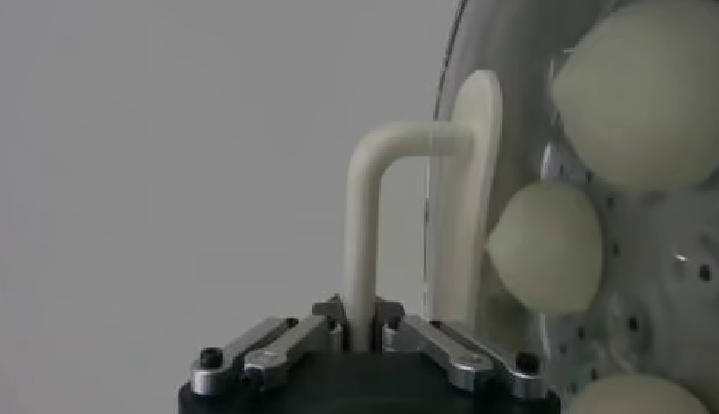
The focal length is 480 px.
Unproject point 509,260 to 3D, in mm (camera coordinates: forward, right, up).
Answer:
(245, 75, -26)

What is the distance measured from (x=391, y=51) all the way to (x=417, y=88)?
0.147 ft

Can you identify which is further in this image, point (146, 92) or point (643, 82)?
point (146, 92)

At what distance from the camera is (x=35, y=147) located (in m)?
0.46

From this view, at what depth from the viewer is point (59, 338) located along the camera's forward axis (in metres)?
0.50

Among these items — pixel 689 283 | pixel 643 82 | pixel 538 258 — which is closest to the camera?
pixel 643 82

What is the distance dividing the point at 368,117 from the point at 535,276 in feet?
0.94

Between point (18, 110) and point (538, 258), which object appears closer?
point (538, 258)

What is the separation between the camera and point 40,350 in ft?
1.64

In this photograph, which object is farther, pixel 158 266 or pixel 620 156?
pixel 158 266

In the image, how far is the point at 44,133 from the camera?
458mm

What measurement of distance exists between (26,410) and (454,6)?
2.043 ft

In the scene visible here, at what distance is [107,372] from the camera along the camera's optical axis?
0.51 m

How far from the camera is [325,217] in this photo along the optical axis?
1.647 feet

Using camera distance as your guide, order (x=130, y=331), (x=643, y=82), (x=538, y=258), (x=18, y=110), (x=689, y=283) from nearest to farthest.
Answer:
(x=643, y=82) < (x=689, y=283) < (x=538, y=258) < (x=18, y=110) < (x=130, y=331)

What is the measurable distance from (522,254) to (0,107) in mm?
497

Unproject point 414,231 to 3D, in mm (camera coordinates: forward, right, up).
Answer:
(511, 58, -25)

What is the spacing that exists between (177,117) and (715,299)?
44.2 cm

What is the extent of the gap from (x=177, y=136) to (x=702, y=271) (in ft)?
1.42

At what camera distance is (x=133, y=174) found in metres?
0.47

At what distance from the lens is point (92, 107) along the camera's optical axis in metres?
0.46

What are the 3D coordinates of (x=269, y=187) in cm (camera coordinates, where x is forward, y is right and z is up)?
(49.1, -9.3, 2.0)

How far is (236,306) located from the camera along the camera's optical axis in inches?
20.18
